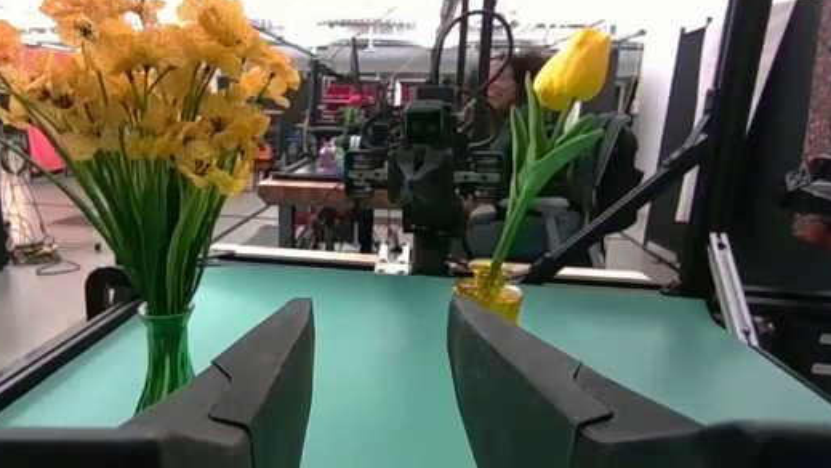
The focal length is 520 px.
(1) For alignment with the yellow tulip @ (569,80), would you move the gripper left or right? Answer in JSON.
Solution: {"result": "right"}
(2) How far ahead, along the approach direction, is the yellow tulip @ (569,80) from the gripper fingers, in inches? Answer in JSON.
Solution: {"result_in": 13.5}
